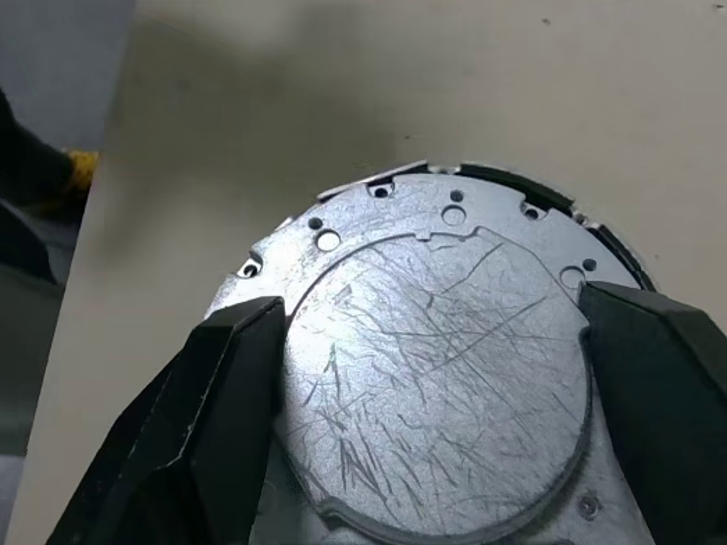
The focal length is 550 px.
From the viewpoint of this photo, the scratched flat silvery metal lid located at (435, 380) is 4 inches away.
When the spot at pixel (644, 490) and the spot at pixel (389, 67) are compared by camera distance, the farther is the spot at pixel (389, 67).
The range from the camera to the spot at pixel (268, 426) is 4 inches.
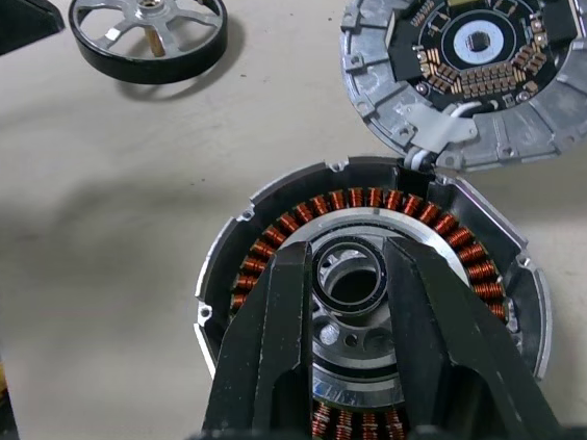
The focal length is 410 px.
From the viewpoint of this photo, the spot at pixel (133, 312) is 6 inches away.
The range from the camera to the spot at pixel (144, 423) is 5 inches.
